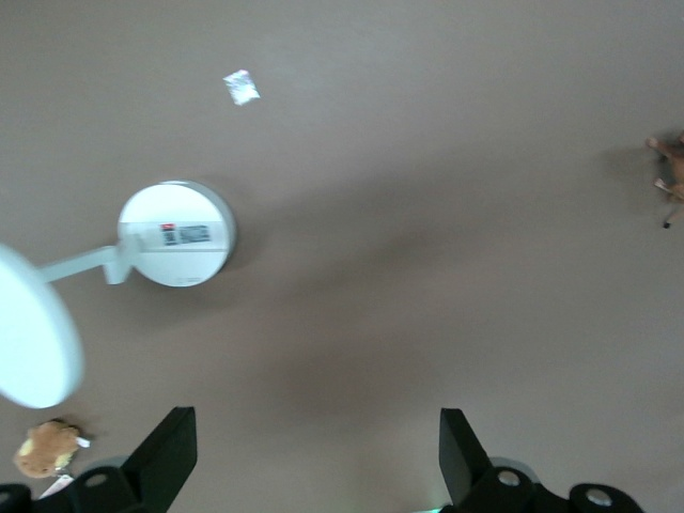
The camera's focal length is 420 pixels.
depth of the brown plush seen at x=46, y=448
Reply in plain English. In camera coordinates, the brown plush seen at x=46, y=448 has a depth of 55 cm.
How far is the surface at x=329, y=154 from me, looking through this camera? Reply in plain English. From the viewpoint of this photo, the surface at x=329, y=154 is 47 cm away.
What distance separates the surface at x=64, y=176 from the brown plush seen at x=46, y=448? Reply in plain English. The distance separating the surface at x=64, y=176 and the brown plush seen at x=46, y=448 is roughly 37 cm.
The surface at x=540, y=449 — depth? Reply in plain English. Along the camera's viewing axis, the surface at x=540, y=449 is 60 cm out.
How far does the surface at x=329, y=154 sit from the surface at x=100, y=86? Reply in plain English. distance from the surface at x=100, y=86 to the surface at x=329, y=154 is roughly 25 cm
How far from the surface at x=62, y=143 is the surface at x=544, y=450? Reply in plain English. The actual distance between the surface at x=544, y=450 and the surface at x=62, y=143 is close to 75 cm.
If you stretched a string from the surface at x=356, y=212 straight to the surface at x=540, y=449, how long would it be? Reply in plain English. The segment joining the surface at x=356, y=212 and the surface at x=540, y=449 has a length of 45 cm.
